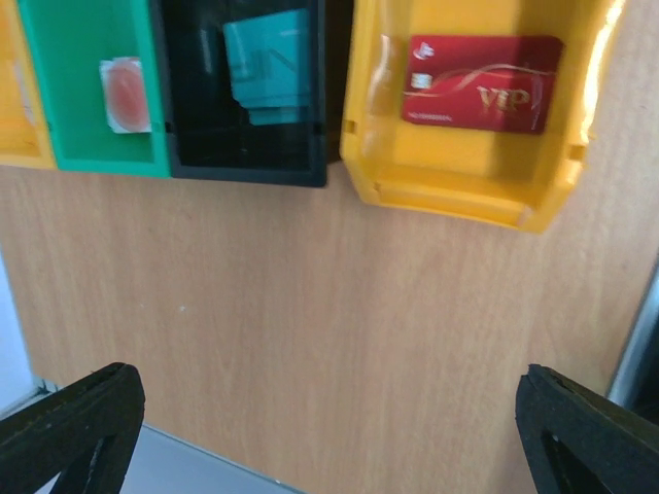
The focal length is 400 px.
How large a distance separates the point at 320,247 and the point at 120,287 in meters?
0.270

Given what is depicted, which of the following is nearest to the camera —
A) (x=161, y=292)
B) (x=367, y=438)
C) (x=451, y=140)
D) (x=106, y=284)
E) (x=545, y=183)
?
(x=545, y=183)

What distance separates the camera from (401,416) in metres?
0.374

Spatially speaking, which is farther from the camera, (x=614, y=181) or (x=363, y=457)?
(x=363, y=457)

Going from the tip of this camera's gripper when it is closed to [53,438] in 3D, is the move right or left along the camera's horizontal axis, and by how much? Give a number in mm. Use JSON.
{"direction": "left", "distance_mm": 46}

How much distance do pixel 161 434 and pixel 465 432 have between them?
0.417m

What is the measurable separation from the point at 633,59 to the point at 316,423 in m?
0.396

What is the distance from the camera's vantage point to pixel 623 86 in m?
0.235

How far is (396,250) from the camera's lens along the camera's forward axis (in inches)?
12.70

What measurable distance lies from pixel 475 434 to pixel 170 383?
352mm

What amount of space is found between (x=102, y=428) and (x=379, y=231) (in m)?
0.263

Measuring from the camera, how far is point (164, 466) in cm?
56.0

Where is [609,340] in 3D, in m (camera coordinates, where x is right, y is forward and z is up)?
(0.201, 0.283, -0.068)

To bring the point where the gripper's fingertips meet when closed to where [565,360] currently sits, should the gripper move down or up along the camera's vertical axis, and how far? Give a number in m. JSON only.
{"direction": "down", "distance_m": 0.054}

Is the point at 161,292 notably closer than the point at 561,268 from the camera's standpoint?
No

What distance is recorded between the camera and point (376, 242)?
32.7 cm

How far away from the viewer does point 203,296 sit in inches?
16.63

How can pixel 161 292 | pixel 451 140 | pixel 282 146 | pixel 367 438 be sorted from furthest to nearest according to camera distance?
pixel 161 292 > pixel 367 438 > pixel 282 146 > pixel 451 140

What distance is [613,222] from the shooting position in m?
0.259

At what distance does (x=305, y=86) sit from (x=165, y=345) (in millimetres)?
343

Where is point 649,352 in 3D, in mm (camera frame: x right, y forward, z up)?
(215, 266, -72)

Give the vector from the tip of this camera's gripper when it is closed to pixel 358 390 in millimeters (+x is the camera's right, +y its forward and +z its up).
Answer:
(30, 288, -106)

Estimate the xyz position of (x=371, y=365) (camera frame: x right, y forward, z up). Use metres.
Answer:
(0.041, 0.368, -0.111)

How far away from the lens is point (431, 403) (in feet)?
1.170

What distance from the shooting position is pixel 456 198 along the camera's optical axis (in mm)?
249

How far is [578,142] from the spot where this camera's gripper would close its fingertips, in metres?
0.168
